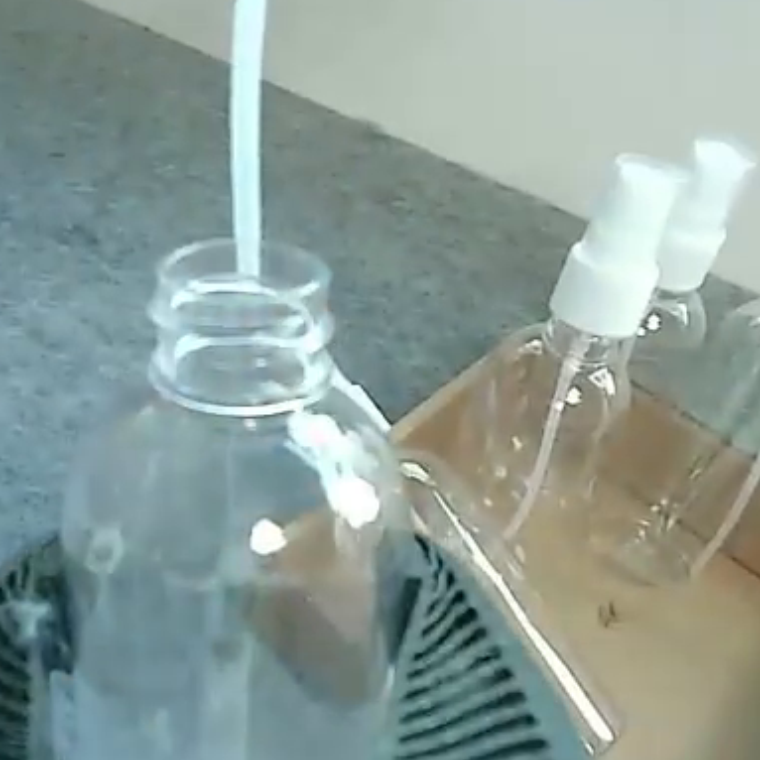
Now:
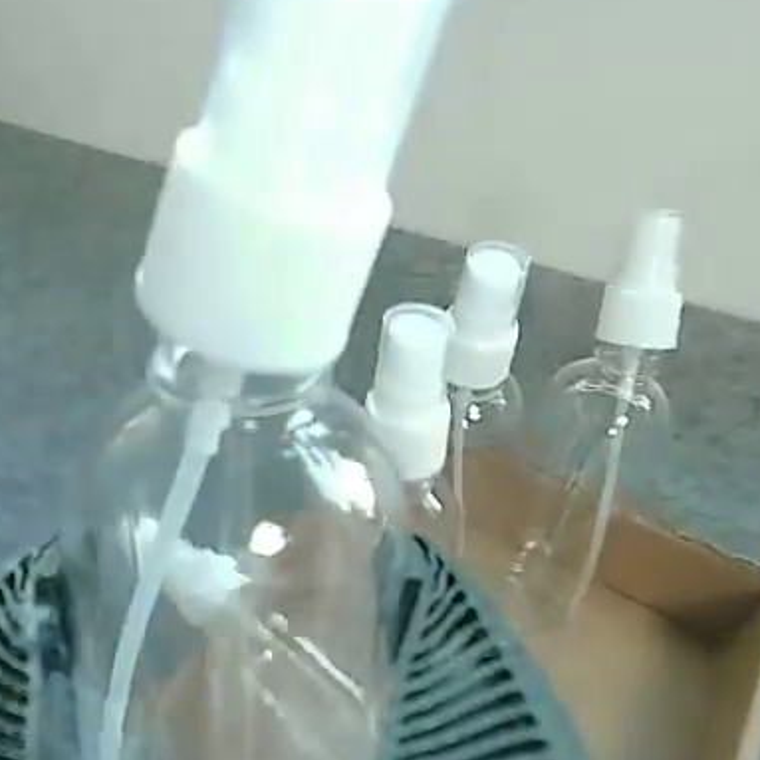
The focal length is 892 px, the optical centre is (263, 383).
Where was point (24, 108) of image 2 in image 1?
[207, 32]
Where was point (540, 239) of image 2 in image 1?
hidden
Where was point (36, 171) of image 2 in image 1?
[209, 88]
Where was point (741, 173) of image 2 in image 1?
out of view
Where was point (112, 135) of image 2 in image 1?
[286, 71]
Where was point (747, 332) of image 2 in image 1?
out of view
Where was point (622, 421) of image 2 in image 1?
out of view
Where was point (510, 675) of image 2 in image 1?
on the gripper
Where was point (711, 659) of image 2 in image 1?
out of view
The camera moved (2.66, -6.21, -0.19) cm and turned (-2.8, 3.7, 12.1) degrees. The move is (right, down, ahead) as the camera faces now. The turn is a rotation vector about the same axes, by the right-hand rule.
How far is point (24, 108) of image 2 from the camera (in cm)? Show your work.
Same point in image 1: (207, 32)
Lens distortion: small
With the camera's turn undone = (207, 32) rotated by (2.8, -3.7, -12.1) degrees = (68, 4)
Parallax in y = 4 − 108 = -104 px
Pixels from centre = 4 − 383 = -379 px
Depth = (focal length × move down − pixels from centre × move ahead) / parallax = (892 × (-6.21) − (-379) × (-0.19)) / (-104) = (-5539.32 − 72.01) / (-104) = -5611.33 / (-104) = 54.0 cm
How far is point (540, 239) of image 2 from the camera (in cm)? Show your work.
Same point in image 1: hidden, so can't triangulate
Depth by eye ≈ 46.3 cm
